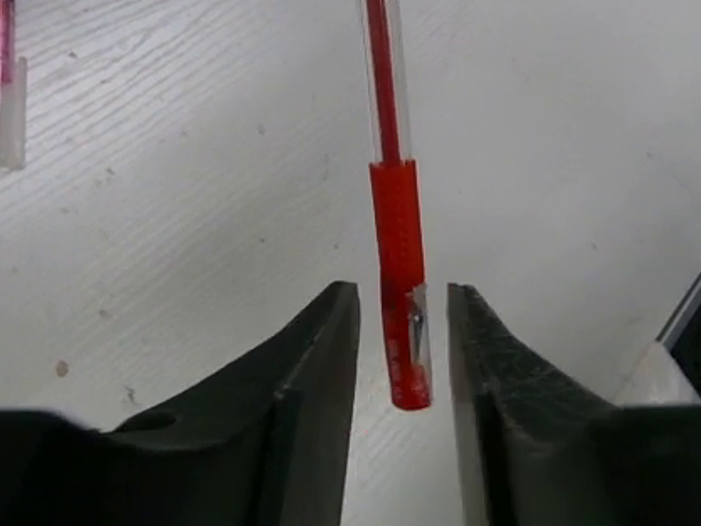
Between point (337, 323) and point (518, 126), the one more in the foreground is point (337, 323).
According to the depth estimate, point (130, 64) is 29 cm from the camera.
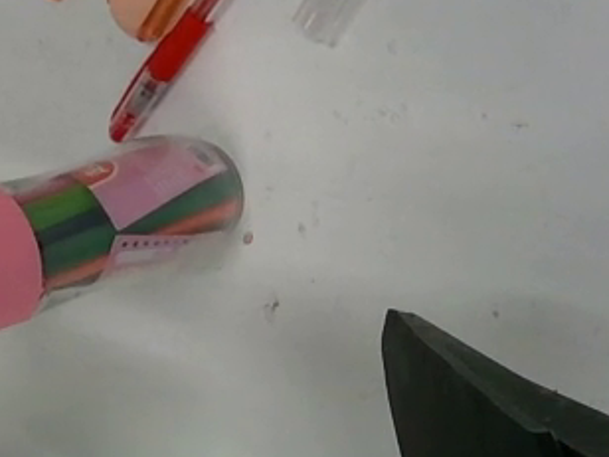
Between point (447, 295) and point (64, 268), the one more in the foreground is point (64, 268).
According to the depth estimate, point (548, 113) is 22 cm from the camera.
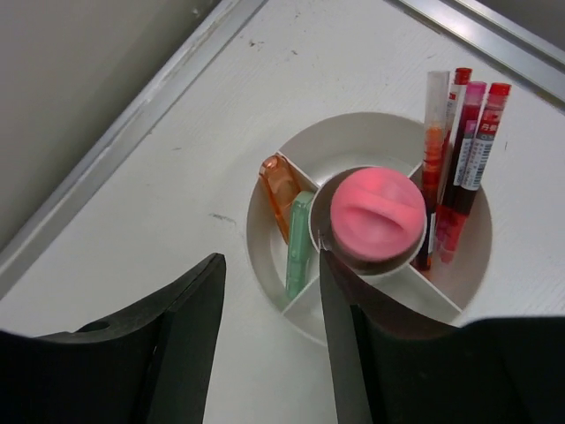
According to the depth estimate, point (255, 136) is 34 cm from the camera.
